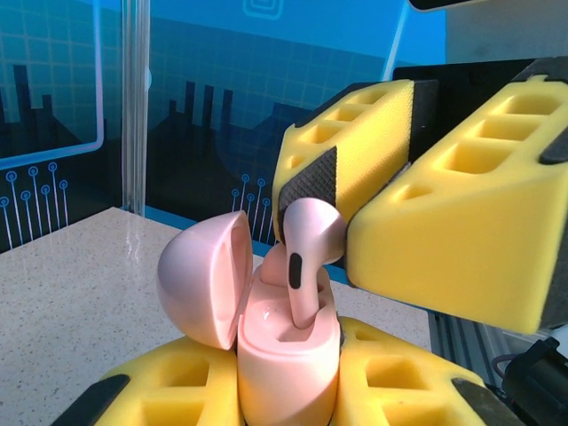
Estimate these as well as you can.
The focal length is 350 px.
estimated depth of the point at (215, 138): 0.734 m
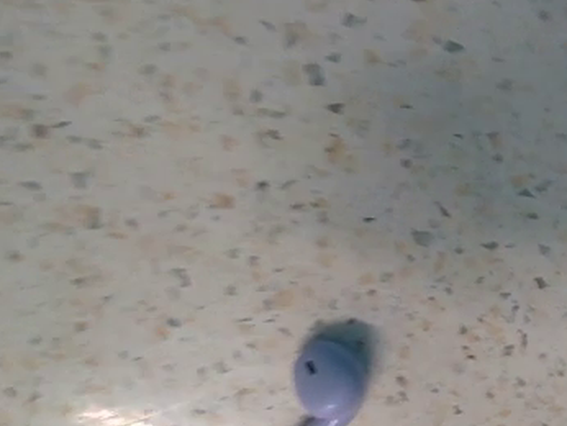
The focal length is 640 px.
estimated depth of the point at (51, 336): 0.151 m
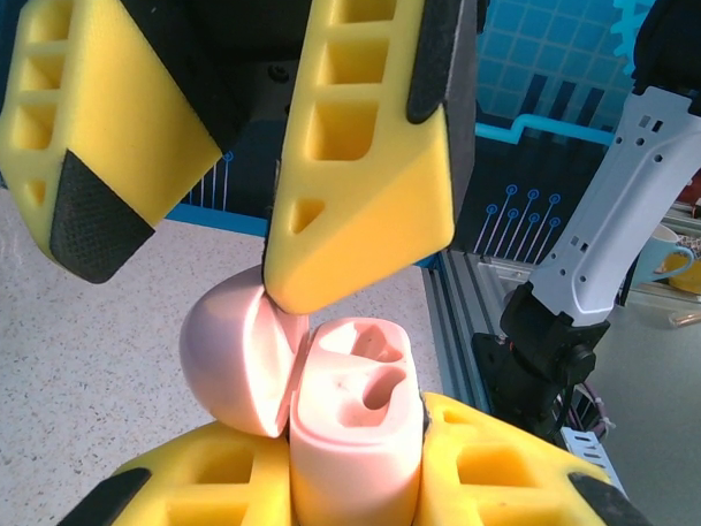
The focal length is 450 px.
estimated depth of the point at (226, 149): 0.139 m
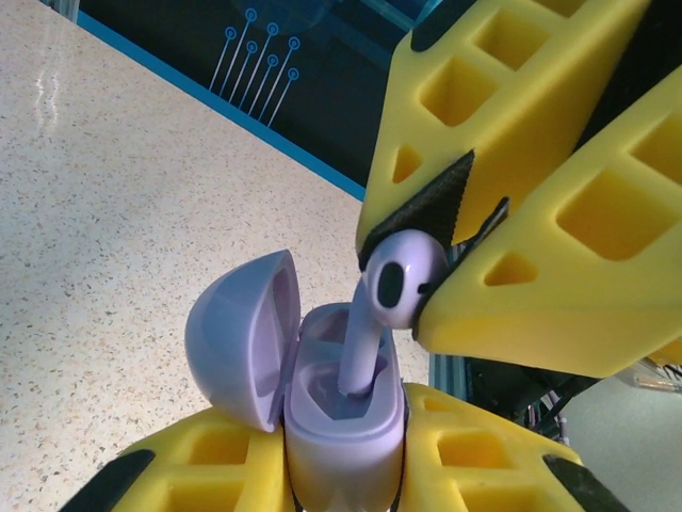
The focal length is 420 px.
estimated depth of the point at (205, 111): 0.604 m
